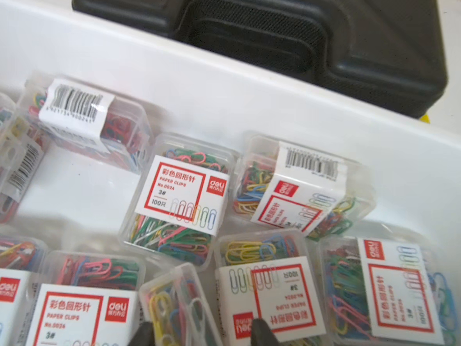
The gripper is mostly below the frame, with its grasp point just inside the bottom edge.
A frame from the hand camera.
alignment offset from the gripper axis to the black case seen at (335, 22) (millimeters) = 80 right; 100 up
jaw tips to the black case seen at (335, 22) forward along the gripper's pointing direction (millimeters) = 120
